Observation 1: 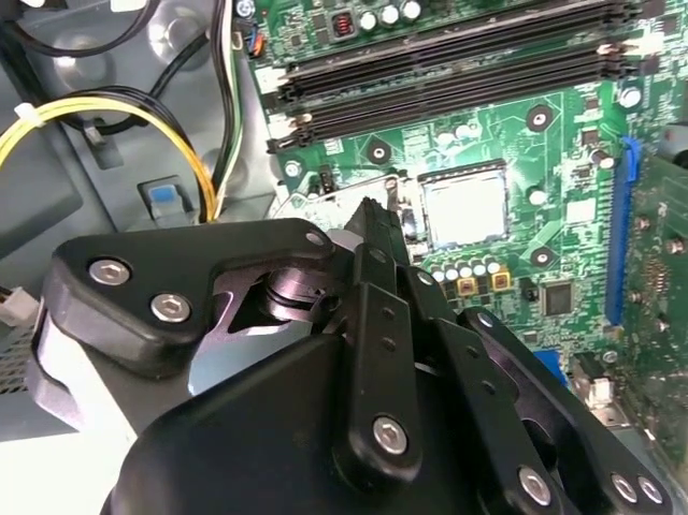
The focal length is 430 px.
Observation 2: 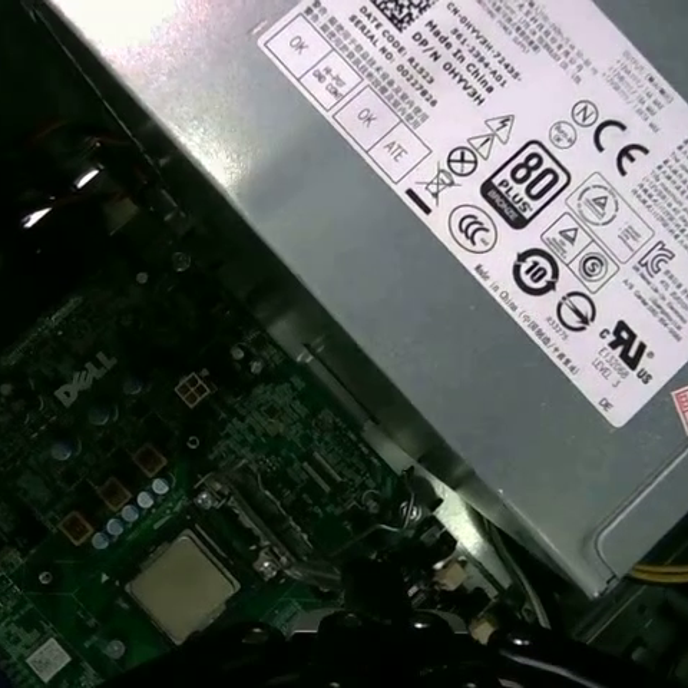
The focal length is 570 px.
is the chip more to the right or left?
left

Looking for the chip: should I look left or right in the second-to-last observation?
right

